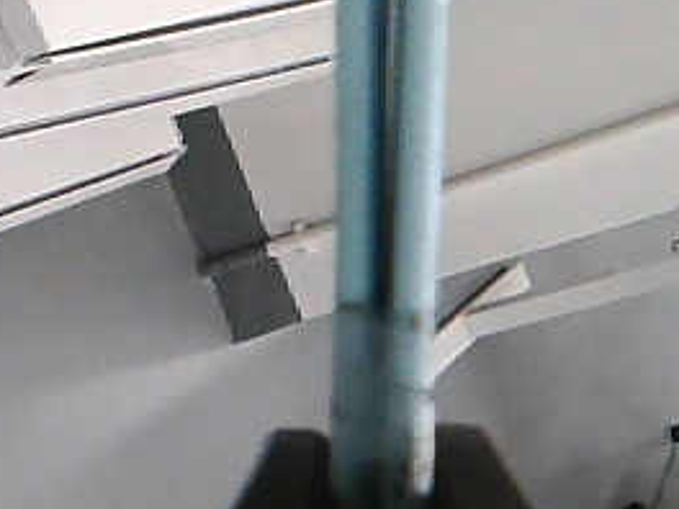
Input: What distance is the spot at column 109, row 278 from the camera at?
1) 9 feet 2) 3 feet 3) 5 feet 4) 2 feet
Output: 3
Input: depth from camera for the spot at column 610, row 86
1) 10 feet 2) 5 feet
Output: 2
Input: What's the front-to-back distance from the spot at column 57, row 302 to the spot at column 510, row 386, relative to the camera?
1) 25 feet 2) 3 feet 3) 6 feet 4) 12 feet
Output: 2
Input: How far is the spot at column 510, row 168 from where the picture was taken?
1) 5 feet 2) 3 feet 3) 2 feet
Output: 1
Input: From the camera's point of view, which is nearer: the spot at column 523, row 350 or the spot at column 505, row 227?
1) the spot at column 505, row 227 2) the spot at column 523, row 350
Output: 1
